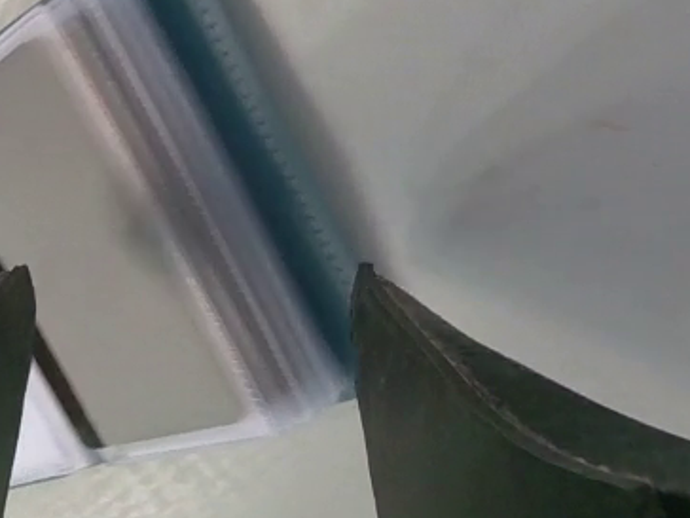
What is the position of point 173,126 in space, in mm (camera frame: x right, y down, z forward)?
(-35, -27, 160)

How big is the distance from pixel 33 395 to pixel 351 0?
12.6 cm

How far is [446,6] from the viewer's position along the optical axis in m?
0.143

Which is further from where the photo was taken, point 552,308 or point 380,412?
point 552,308

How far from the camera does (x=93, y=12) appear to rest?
15.3 cm

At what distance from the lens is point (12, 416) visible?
125mm

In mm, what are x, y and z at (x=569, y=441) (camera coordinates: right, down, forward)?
(20, 17, 82)

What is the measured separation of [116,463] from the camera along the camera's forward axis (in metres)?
0.203

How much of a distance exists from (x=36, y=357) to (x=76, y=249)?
0.116 ft

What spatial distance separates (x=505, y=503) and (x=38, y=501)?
0.185 meters

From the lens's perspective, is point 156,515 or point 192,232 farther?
point 156,515

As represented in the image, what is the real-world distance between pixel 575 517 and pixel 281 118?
0.353ft

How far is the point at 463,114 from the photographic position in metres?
0.150

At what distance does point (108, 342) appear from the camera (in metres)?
0.184

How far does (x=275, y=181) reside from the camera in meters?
0.164

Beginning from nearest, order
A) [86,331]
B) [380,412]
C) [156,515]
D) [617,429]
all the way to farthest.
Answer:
[617,429], [380,412], [86,331], [156,515]

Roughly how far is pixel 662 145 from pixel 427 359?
6.4cm

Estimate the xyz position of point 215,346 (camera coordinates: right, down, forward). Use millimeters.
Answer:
(-28, 19, 176)

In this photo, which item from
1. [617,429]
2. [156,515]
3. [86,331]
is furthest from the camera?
[156,515]

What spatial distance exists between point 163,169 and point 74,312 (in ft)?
0.148

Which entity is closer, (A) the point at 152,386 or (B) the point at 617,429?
(B) the point at 617,429

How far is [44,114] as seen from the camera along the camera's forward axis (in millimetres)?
164

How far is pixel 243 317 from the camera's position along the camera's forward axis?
17.2 cm
